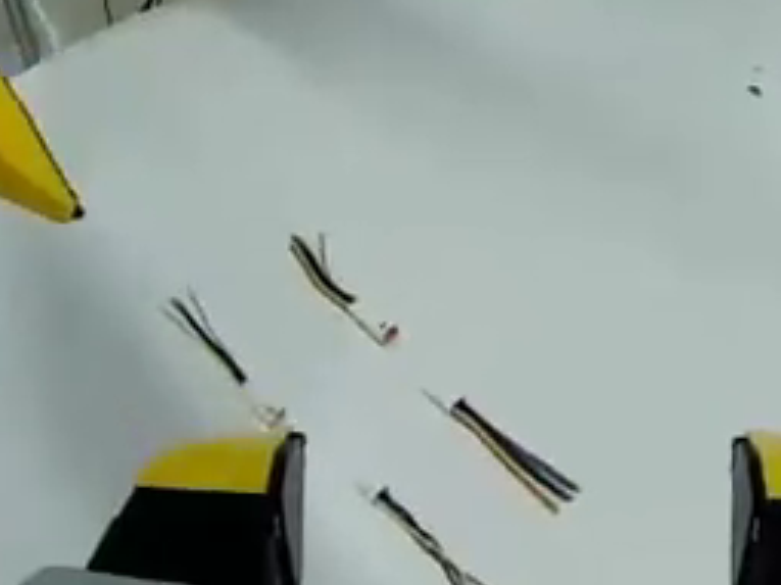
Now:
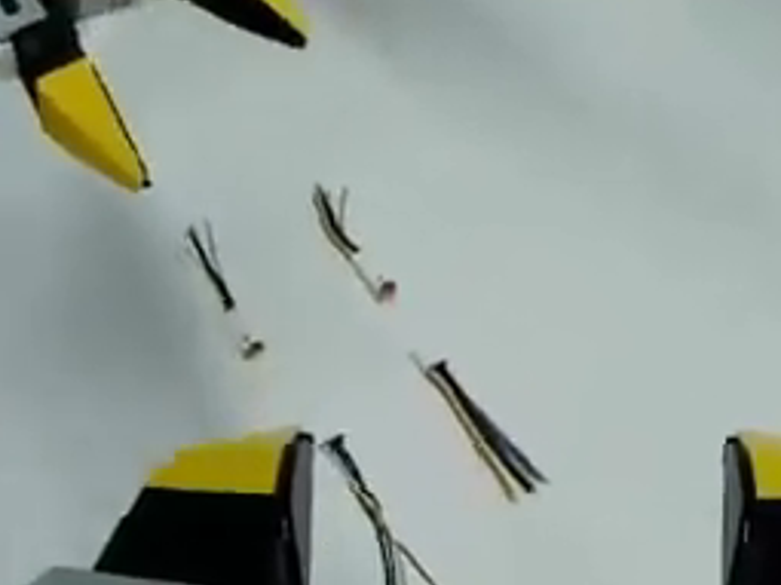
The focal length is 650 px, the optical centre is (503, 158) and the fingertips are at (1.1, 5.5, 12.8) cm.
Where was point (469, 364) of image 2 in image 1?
[486, 396]
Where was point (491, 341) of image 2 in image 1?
[495, 364]
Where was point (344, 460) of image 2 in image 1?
[393, 508]
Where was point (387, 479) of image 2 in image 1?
[436, 517]
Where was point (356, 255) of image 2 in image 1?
[352, 305]
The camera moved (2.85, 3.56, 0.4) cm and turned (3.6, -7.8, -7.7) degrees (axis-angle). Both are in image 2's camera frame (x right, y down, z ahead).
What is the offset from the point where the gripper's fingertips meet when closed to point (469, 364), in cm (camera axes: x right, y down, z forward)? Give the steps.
Same point in image 1: (486, 396)
Lens distortion: small
Corrected for the turn = (486, 396) rotated by (-3.6, 7.8, 7.7) degrees = (540, 445)
Disparity in y = 445 - 364 = 81 px
Pixels from centre = 445 - 158 = 287 px
Depth = (focal length · move down - pixels from centre · move ahead) / disparity = (650 · 3.56 - 287 · 0.4) / 81 = (2314 - 114.8) / 81 = 2199.2 / 81 = 27.2 cm
Right of the camera ≈ -1.5 cm
Down from the camera ≈ 8.9 cm
Offset = (right, down, depth) - fingertips = (-1.5, 8.9, 27.2) - (1.1, 5.5, 12.8) = (-2.6, 3.4, 14.4) cm
Between the fingers? no
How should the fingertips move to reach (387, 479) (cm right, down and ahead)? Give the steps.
Same point in image 1: (436, 517)
Lens distortion: large, but it mostly cancels out here
Corrected for the turn = (436, 517) rotated by (-3.6, 7.8, 7.7) degrees = (472, 561)
Disparity in x = 472 - 387 = 85 px
Pixels from centre = 472 - 503 = -31 px
Depth = (focal length · move right - pixels from centre · move ahead) / disparity = (650 · 2.85 - (-31) · 0.4) / 85 = (1852.5 - (-12.4)) / 85 = 1864.9 / 85 = 21.9 cm
Right of the camera ≈ -4.3 cm
Down from the camera ≈ 12.0 cm
Offset = (right, down, depth) - fingertips = (-4.3, 12.0, 21.9) - (1.1, 5.5, 12.8) = (-5.4, 6.5, 9.1) cm
Between the fingers? no
